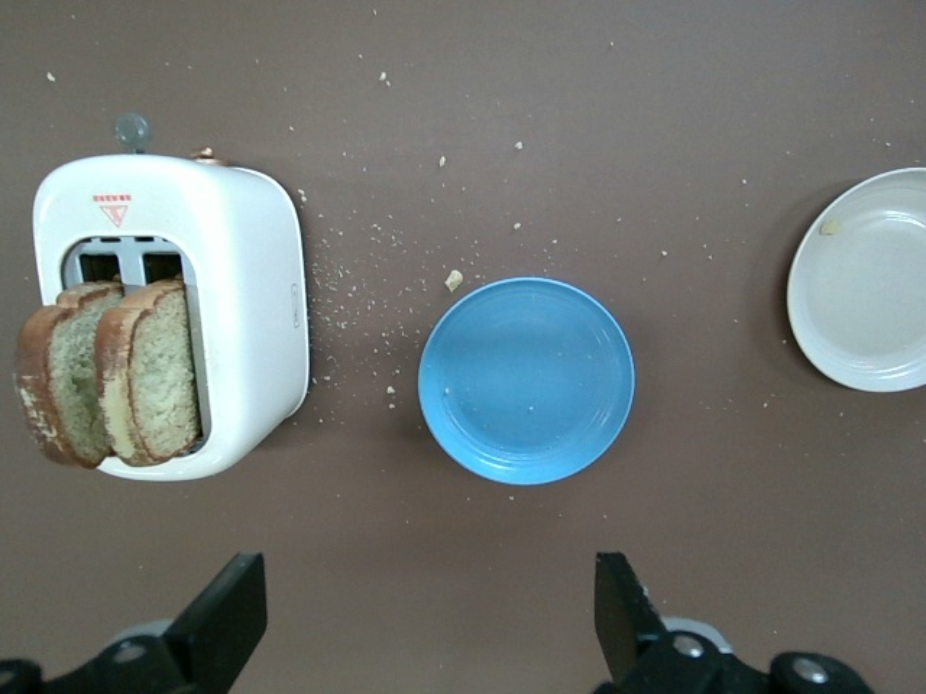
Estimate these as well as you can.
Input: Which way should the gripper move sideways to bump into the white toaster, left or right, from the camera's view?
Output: left
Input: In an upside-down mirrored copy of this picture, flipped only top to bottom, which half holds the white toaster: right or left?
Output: left
